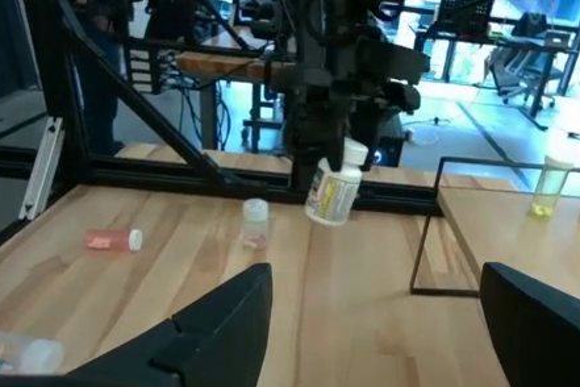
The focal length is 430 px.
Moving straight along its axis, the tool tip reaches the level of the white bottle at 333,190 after 343 mm.
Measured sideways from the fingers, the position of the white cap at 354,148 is 4 mm left.
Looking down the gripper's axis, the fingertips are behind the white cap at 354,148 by 359 mm.
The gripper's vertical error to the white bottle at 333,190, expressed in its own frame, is 84 mm down.
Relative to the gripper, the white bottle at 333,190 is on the left.
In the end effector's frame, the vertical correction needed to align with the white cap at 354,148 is 42 mm down.
